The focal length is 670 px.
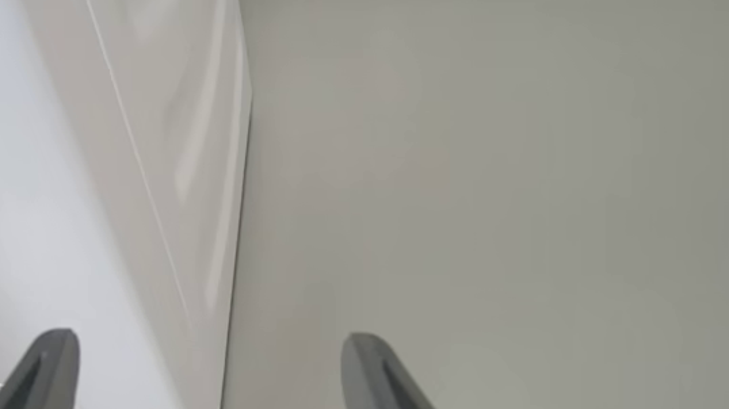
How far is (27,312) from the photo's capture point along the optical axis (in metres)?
0.254

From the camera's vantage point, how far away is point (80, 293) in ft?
0.813

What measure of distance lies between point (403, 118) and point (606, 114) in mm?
162

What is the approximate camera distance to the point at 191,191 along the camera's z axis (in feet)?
1.154

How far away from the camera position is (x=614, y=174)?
56.7cm

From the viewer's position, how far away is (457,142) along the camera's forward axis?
60.0 centimetres

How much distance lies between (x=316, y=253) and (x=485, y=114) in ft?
0.689

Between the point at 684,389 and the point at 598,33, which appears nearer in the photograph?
the point at 684,389

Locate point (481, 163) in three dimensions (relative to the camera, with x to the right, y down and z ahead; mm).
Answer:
(91, -33, 581)

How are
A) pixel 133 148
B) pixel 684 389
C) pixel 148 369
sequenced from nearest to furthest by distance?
pixel 133 148, pixel 148 369, pixel 684 389

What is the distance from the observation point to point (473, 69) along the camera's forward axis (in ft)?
2.209

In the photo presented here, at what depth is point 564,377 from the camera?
0.443m

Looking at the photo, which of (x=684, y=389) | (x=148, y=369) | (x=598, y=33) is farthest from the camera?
(x=598, y=33)

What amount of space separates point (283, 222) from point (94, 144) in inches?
13.04

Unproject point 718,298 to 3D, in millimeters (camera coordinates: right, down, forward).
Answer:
(220, 61, 484)

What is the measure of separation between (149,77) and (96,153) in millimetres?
77

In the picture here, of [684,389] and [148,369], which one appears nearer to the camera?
[148,369]

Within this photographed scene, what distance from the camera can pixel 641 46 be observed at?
680 mm

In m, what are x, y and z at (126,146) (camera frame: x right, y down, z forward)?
(-0.090, -0.023, 0.243)

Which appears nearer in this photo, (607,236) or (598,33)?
(607,236)

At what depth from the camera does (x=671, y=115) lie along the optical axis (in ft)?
2.005

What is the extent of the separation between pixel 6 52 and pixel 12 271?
102 millimetres

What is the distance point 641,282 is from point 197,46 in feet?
1.084
